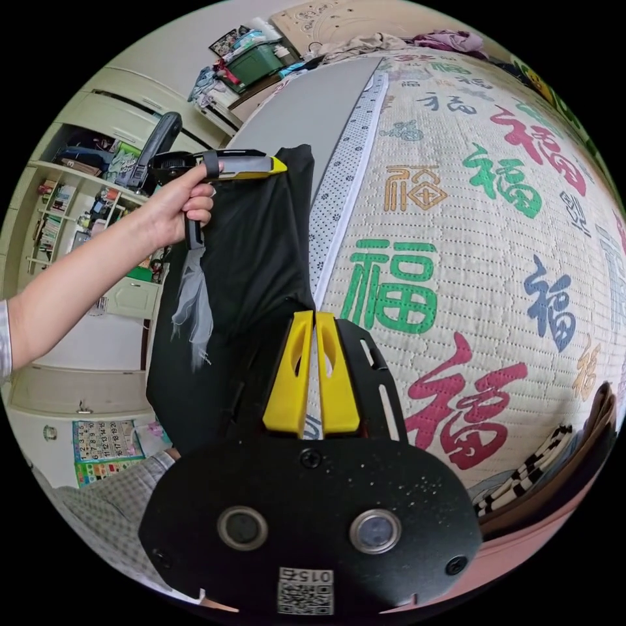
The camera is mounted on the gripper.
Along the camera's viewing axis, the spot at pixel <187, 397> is 0.28 m out.
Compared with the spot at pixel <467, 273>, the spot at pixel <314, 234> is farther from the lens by 0.08 m.
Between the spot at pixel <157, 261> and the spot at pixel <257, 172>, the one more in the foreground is the spot at pixel <257, 172>.
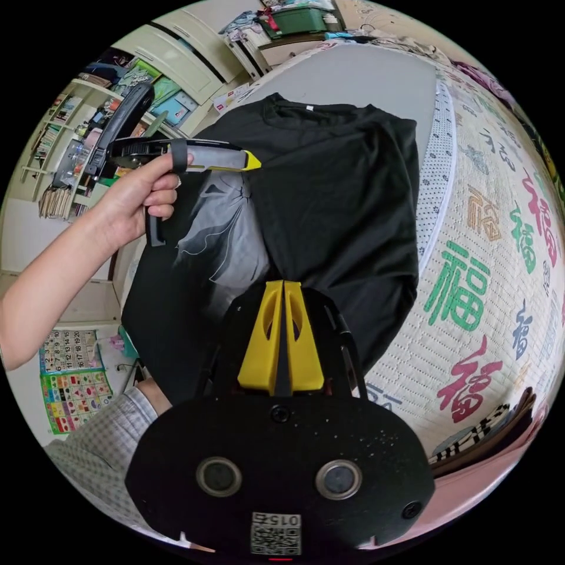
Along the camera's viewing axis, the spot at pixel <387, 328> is 0.15 m out.
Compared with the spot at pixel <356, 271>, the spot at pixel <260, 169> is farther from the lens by 0.04 m.
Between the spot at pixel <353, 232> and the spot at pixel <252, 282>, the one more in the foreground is the spot at pixel <353, 232>.
